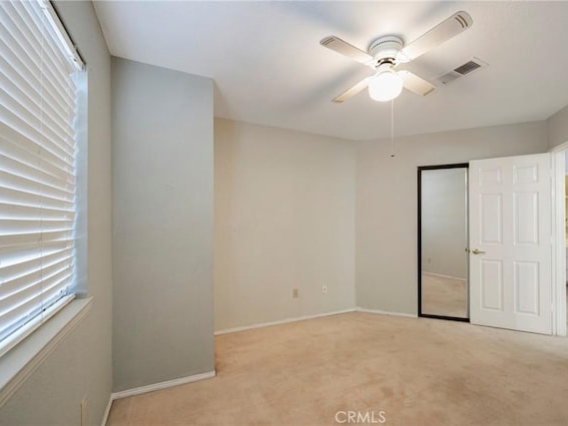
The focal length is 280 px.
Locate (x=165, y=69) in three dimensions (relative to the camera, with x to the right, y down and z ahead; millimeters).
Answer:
(-894, -1089, 2199)

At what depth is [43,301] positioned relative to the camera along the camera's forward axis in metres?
1.20

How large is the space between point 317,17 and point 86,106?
1348 millimetres

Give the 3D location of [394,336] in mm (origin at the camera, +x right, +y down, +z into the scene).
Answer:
(1204, 1338, 3021)

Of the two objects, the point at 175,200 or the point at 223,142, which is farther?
the point at 223,142

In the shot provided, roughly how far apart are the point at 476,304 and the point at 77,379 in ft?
12.7

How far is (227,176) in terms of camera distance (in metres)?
3.30

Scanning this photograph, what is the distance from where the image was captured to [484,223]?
11.0 ft

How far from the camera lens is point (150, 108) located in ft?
7.07

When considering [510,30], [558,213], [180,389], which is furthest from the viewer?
[558,213]

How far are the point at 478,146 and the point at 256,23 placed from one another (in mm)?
3145

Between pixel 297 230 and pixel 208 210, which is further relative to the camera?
pixel 297 230

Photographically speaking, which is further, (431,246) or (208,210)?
(431,246)

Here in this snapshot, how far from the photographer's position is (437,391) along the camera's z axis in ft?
6.66

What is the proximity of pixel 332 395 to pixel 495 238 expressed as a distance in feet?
8.92

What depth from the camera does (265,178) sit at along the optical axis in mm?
3486

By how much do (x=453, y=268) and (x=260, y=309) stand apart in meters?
2.67

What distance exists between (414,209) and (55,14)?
3.74 m

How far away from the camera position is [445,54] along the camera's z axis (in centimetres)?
191

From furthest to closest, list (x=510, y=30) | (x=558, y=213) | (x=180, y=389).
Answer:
(x=558, y=213)
(x=180, y=389)
(x=510, y=30)

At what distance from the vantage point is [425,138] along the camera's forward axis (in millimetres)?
3667

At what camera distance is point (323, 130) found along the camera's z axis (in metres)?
3.63

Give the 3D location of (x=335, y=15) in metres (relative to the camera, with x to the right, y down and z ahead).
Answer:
(0.29, -1.11, 1.58)
